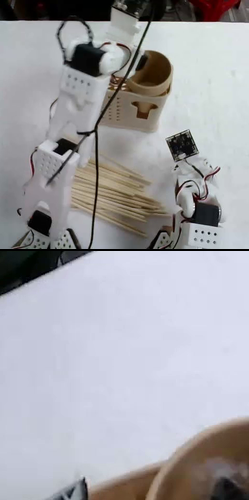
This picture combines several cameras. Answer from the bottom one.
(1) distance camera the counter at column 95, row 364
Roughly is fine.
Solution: Close to 32 cm.
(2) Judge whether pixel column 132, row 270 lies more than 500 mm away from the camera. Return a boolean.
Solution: false
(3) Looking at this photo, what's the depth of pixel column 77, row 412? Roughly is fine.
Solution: About 31 cm from the camera.
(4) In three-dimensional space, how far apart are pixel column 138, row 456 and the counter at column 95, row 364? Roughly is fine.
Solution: ~8 cm
